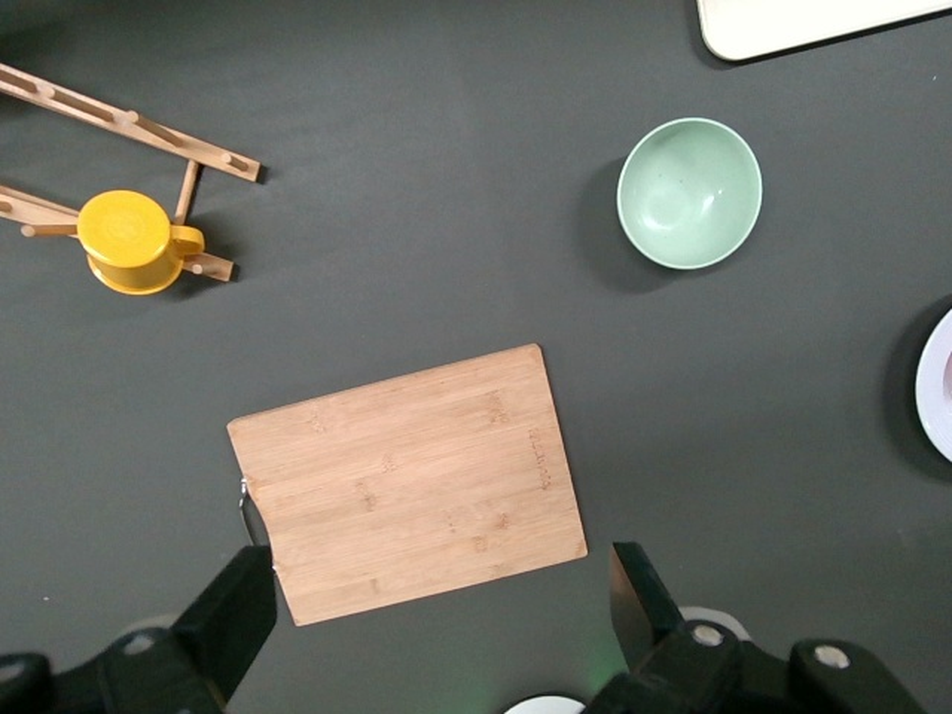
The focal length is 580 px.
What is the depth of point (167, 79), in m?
0.545
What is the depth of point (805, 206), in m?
0.578
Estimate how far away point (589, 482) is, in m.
0.620
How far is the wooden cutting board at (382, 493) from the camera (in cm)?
61.6
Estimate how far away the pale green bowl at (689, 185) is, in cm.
53.0
